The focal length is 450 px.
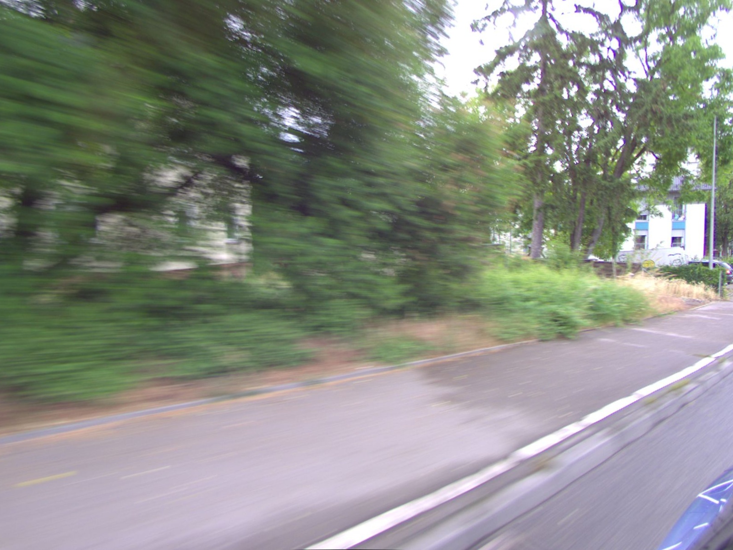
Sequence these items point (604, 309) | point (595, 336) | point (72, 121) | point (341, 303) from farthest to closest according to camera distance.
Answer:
1. point (604, 309)
2. point (595, 336)
3. point (341, 303)
4. point (72, 121)

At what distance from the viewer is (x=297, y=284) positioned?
19.1 feet

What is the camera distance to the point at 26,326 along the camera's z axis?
410 centimetres

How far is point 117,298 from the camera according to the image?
13.8ft

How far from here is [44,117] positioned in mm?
3201

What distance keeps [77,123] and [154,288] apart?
188 cm

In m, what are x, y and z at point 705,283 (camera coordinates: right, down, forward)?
(14.91, 0.37, 20.68)

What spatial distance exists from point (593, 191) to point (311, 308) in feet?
77.5

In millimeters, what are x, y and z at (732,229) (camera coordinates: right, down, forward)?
(35520, -4296, 45711)

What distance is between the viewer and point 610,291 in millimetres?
10939

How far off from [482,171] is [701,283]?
752 inches

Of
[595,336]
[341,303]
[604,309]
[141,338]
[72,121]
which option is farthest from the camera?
[604,309]

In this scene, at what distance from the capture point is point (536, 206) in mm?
26226

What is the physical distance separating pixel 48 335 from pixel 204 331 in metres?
1.37

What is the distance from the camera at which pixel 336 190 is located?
5.50 m

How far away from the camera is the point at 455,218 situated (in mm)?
7091

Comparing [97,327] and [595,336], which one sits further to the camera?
[595,336]

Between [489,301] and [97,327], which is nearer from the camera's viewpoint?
[97,327]

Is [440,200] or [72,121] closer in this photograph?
[72,121]

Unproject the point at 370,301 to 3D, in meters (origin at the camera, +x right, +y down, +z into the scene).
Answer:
(0.06, 0.36, 6.50)

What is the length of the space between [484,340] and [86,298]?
5428 mm

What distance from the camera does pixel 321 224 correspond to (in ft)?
20.9

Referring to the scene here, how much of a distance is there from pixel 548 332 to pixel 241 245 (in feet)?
18.9
